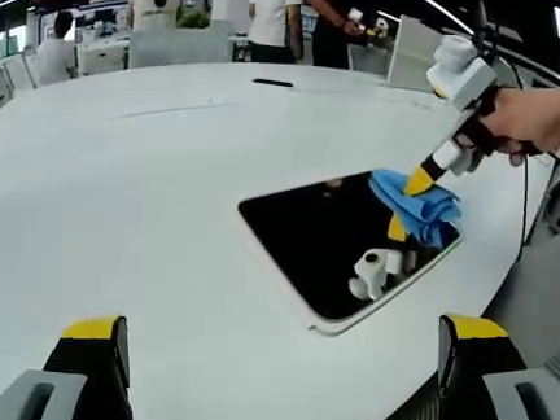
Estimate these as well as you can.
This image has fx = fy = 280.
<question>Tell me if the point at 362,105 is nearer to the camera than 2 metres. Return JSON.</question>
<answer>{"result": true}</answer>
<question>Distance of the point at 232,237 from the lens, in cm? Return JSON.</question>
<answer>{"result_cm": 27.3}</answer>
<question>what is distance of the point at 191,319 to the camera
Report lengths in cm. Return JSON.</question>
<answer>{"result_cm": 19.2}</answer>
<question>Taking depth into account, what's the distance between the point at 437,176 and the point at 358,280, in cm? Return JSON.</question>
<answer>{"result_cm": 15.5}</answer>
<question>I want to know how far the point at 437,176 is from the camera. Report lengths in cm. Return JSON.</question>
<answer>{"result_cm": 27.8}</answer>
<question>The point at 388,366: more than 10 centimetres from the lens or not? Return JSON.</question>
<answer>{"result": true}</answer>
